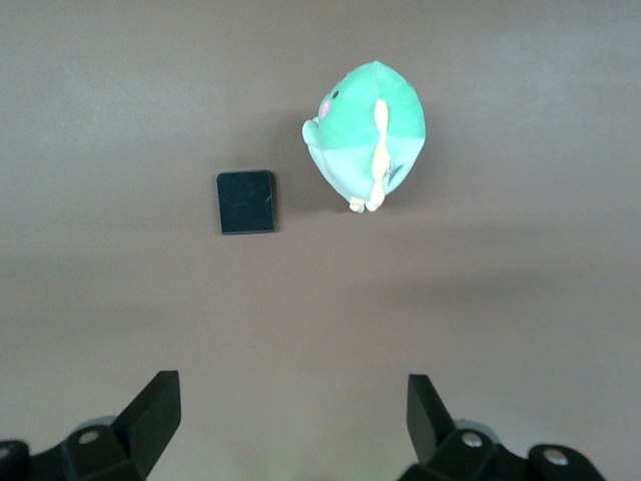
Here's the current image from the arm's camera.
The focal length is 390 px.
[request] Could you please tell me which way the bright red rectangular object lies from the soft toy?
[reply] The rectangular object is actually dark, nearly black, rather than red, and it lies to the left of the soft toy.
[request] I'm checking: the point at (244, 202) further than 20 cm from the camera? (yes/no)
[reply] Yes.
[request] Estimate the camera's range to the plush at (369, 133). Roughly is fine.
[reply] 34 cm.
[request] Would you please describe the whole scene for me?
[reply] A turquoise and pale blue plush toy with a pink cheek and cream-coloured parts rests on a plain greyish surface. To its left is a dark, flat rectangular object with rounded corners. Two black gripper fingers reach in from the bottom left and bottom right of the view.
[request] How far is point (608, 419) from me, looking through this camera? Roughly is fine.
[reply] 63 cm.
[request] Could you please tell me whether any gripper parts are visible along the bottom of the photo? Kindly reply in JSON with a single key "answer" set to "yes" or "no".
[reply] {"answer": "yes"}
